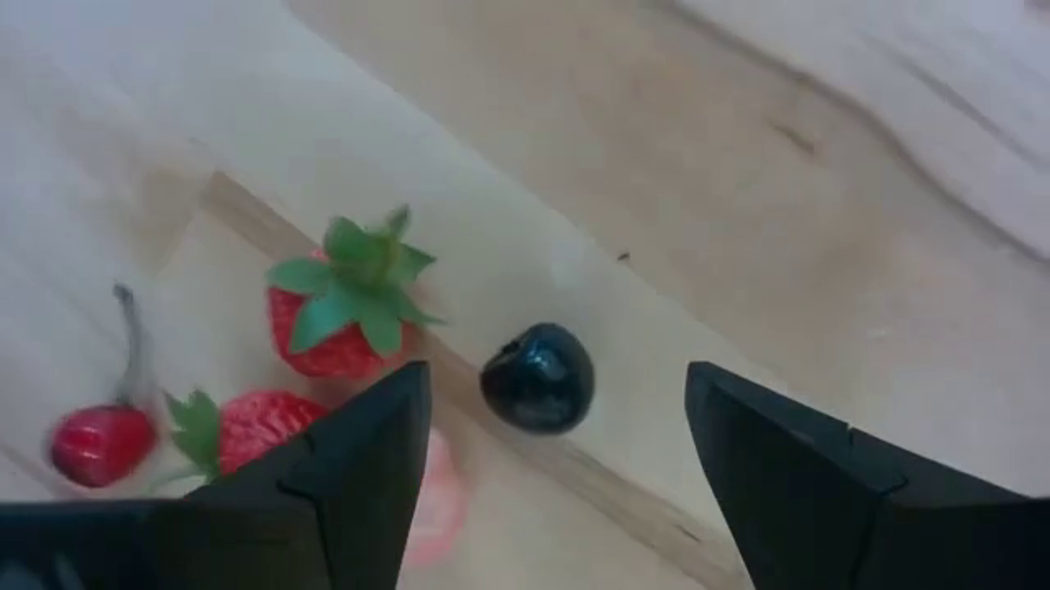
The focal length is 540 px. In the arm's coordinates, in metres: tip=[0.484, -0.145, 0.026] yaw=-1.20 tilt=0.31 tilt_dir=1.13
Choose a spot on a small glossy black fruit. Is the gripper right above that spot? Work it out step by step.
Small glossy black fruit: at (537, 377)
Where the gripper would land: (580, 375)
Gap right in the picture ≈ -0.009 m
Gap up in the picture ≈ -0.001 m
Picture right, in the arm's axes = (cos(yaw), sin(yaw)) = (cos(-1.20), sin(-1.20)) = (0.362, -0.932)
Picture up, in the arm's axes = (-sin(yaw), cos(yaw)) = (0.932, 0.362)
Move = gap right × picture right + gap up × picture up = -0.009 × (0.362, -0.932) + (-0.001) × (0.932, 0.362) = (-0.004, 0.008) m
Target = tip + move = (0.484, -0.145) + (-0.004, 0.008) = (0.480, -0.137) m
Distance to move = √((-0.004)² + 0.008²) = 0.009 m
Lined up (within 0.02 m)? 0.009 < 0.02, so yes
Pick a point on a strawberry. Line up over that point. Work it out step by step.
Strawberry: at (345, 313)
Where the gripper would land: (580, 375)
Gap right in the picture ≈ -0.048 m
Gap up in the picture ≈ 0.014 m
Picture right, in the arm's axes = (cos(yaw), sin(yaw)) = (cos(-1.20), sin(-1.20)) = (0.362, -0.932)
Picture up, in the arm's axes = (-sin(yaw), cos(yaw)) = (0.932, 0.362)
Move = gap right × picture right + gap up × picture up = -0.048 × (0.362, -0.932) + 0.014 × (0.932, 0.362) = (-0.004, 0.050) m
Target = tip + move = (0.484, -0.145) + (-0.004, 0.050) = (0.480, -0.095) m
Distance to move = √((-0.004)² + 0.050²) = 0.050 m
Already lined up (within 0.02 m)? 0.050 ≥ 0.02, so no
